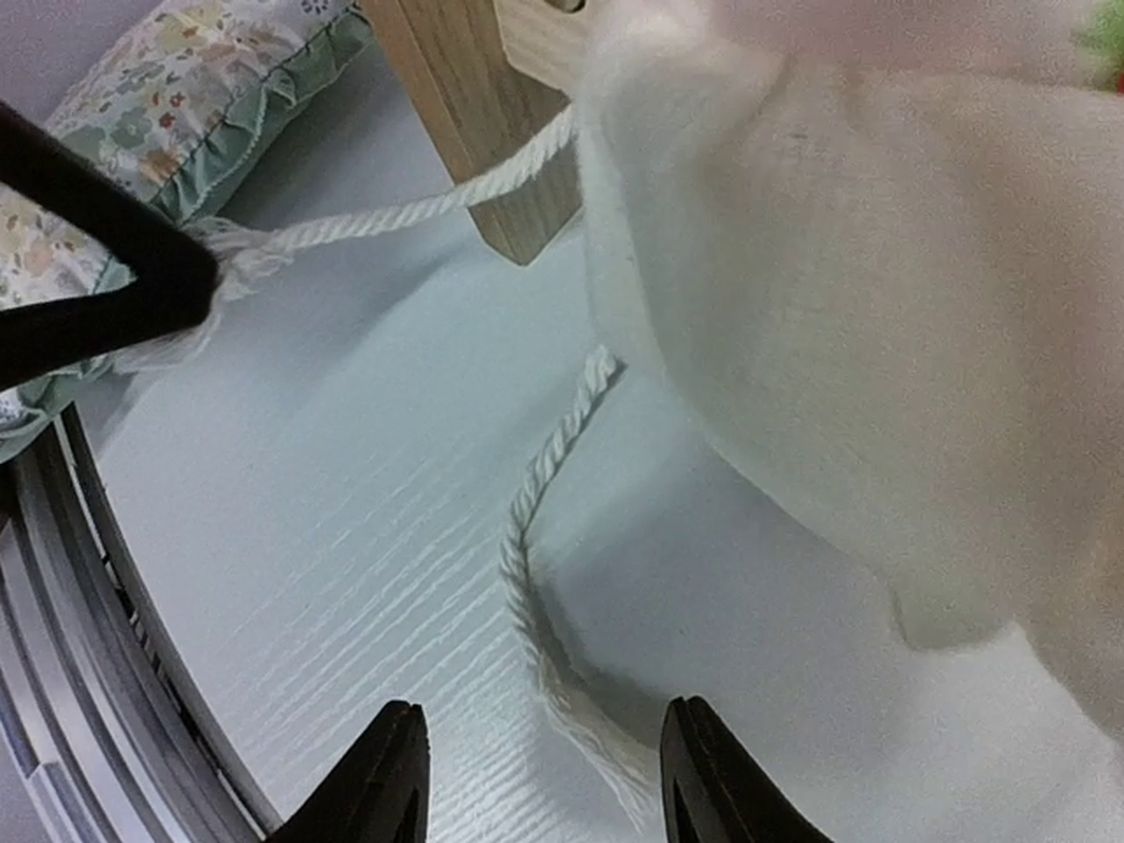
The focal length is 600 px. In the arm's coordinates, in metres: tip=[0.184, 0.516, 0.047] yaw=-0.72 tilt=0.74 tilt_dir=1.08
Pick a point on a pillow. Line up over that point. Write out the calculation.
Pillow: at (197, 88)
Going straight down, the gripper lands at: (588, 681)
Gap right in the image ≈ -0.114 m
Gap up in the image ≈ 0.174 m
Image right, in the arm's axes = (cos(yaw), sin(yaw)) = (cos(-0.72), sin(-0.72)) = (0.752, -0.659)
Image up, in the arm's axes = (-sin(yaw), cos(yaw)) = (0.659, 0.752)
Move = gap right * image right + gap up * image up = -0.114 * (0.752, -0.659) + 0.174 * (0.659, 0.752) = (0.029, 0.206) m
Goal = tip + move = (0.184, 0.516) + (0.029, 0.206) = (0.213, 0.722) m
Distance to move = sqrt(0.029^2 + 0.206^2) = 0.208 m
Lined up to begin with (within 0.02 m)? 0.208 >= 0.02, so no
